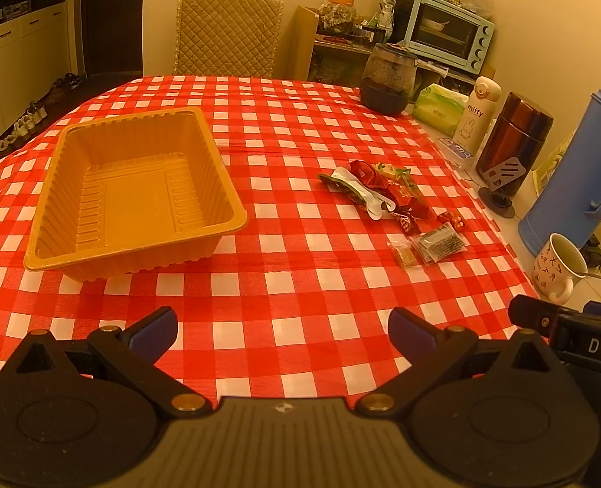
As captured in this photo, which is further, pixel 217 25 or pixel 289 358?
pixel 217 25

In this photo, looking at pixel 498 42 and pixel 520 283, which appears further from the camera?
pixel 498 42

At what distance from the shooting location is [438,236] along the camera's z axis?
40.6 cm

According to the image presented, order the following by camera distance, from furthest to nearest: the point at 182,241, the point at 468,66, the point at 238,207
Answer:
the point at 468,66 > the point at 238,207 > the point at 182,241

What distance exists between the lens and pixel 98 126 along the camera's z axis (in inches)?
15.11

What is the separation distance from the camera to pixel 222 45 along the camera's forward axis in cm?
113.7

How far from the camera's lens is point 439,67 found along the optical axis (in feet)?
3.95

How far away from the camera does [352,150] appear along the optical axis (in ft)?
1.83

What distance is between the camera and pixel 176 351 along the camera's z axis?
26.2cm

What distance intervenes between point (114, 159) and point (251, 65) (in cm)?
102.9

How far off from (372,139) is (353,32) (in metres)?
0.92

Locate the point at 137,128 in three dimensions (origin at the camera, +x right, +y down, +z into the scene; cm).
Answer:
(-24.0, -16.9, 41.3)

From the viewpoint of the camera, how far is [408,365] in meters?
0.29

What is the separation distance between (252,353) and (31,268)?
216 millimetres

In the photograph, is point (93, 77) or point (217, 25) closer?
point (217, 25)

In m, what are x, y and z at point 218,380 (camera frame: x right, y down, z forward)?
(-0.068, 0.117, 0.253)

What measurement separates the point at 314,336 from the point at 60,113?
281.8cm

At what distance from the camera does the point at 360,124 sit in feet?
2.13

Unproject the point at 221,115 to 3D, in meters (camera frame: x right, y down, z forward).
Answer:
(-0.150, -0.248, 0.575)

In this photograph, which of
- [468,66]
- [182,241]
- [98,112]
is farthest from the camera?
[468,66]

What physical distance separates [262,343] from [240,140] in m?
0.36

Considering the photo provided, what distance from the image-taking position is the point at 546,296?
0.39 m

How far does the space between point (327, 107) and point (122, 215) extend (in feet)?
1.66
